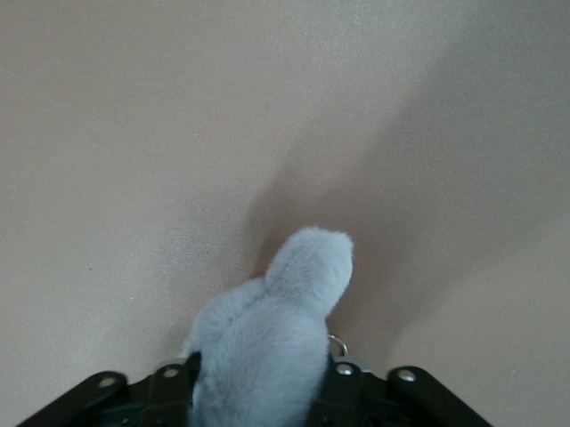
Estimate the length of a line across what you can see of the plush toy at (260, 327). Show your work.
Actual size: about 5.2 cm
Opposite edges: (201, 312), (328, 345)
Apparent size = sqrt((328 - 201)^2 + (345 - 312)^2) = 131 px
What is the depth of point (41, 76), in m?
0.171
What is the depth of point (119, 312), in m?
0.198
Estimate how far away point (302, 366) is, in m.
0.114
